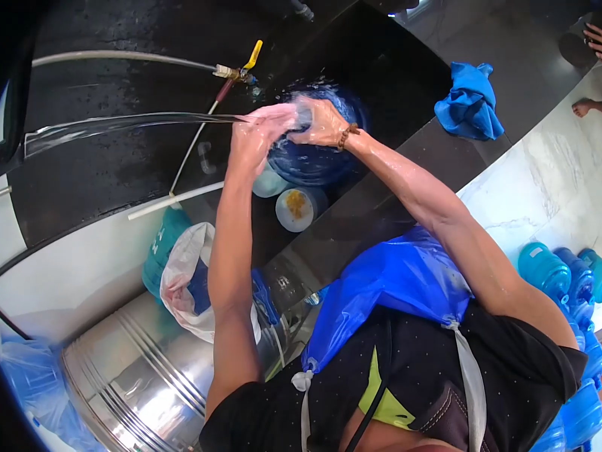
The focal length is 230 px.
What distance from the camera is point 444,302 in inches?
7.97

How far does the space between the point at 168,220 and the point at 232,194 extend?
0.623 m

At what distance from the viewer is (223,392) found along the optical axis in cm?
21.3

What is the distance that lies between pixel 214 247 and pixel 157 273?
0.645m

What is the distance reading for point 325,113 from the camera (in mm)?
377

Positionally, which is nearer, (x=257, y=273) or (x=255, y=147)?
(x=255, y=147)

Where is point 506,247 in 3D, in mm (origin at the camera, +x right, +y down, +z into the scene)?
(1238, 122, 984)

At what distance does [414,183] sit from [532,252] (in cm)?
129.8

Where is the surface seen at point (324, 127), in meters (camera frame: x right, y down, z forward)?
(0.038, -0.178, 0.389)

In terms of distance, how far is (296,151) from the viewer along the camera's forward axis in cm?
42.7

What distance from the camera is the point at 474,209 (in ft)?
3.498

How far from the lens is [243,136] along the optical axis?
31.3 centimetres

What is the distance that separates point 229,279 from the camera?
0.355m

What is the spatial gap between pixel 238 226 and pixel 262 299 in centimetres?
40.1

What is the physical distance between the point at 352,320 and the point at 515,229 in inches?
54.76

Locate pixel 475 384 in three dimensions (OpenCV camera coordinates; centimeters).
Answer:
(12.8, 12.2, 10.6)

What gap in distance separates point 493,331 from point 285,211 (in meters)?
0.785

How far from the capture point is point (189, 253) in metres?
0.639

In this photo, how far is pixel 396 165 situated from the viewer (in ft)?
1.108
